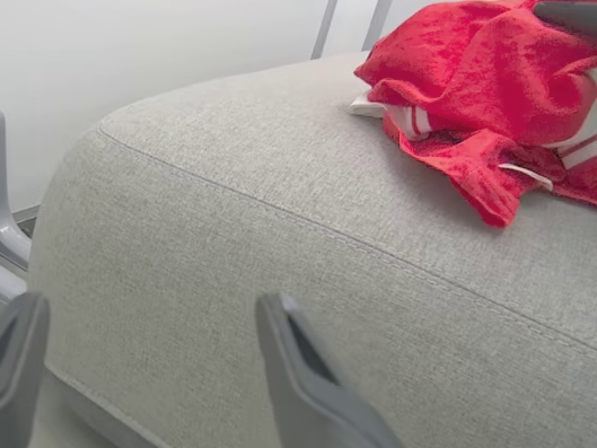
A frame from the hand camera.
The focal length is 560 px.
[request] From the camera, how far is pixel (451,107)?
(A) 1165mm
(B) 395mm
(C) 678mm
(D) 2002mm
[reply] (B)
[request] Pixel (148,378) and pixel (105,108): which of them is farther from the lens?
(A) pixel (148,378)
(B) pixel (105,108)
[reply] (B)
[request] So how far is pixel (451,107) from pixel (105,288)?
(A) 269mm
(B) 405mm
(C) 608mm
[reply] (A)
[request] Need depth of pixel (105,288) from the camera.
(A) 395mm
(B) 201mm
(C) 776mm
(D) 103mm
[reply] (A)
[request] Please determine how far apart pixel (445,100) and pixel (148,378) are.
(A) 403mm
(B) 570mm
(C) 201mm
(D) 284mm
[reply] (D)
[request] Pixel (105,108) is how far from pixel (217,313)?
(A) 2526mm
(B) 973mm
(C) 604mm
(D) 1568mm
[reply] (C)
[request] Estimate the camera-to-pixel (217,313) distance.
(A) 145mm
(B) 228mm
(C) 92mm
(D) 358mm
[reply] (D)
